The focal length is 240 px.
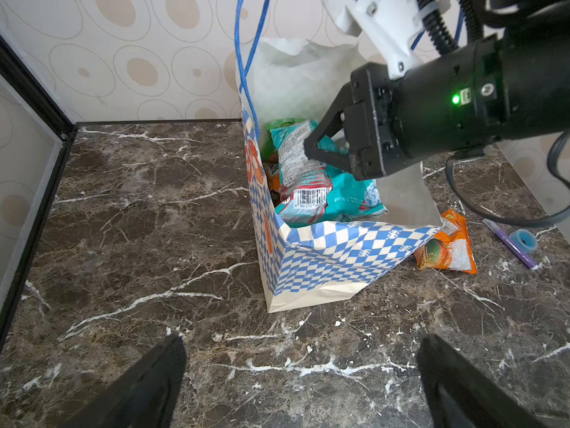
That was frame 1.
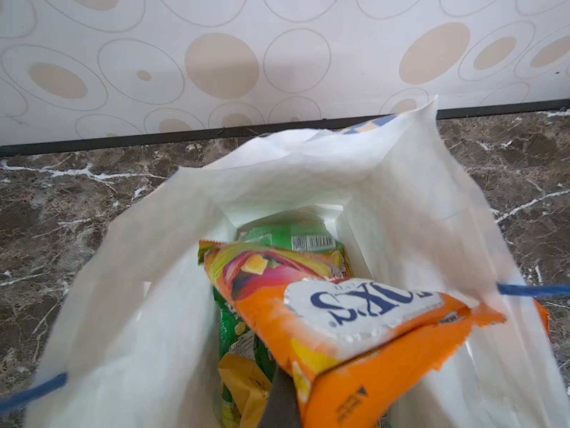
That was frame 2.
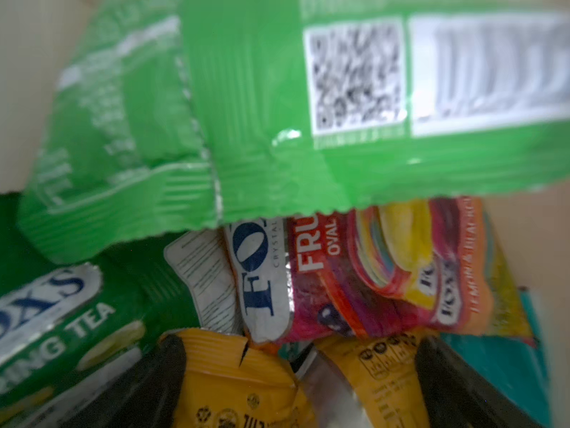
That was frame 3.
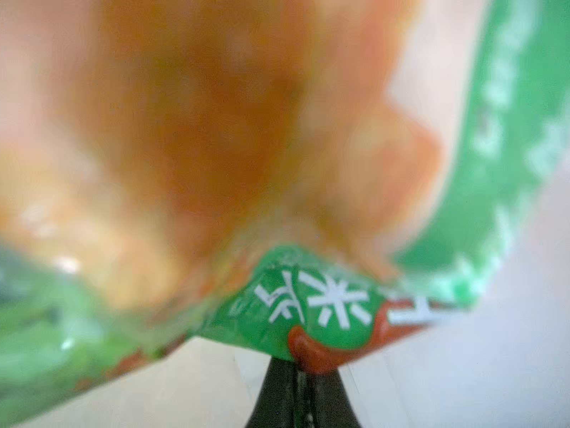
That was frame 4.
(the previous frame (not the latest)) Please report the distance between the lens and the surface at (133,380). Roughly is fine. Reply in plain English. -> The estimated depth of the surface at (133,380) from the camera is 3 inches.
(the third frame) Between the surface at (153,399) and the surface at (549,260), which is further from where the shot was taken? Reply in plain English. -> Out of the surface at (549,260) and the surface at (153,399), the one further from the camera is the surface at (549,260).
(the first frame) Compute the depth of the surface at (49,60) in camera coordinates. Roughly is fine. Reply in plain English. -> The distance between the camera and the surface at (49,60) comes out to 20 inches.
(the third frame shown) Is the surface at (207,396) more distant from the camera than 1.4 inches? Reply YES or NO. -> YES
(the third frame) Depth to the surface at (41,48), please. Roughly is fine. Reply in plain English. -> The range from the camera to the surface at (41,48) is 6 inches.
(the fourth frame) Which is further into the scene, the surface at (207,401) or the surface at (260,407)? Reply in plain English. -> Measured from the camera, the farther of the surface at (207,401) and the surface at (260,407) is the surface at (207,401).
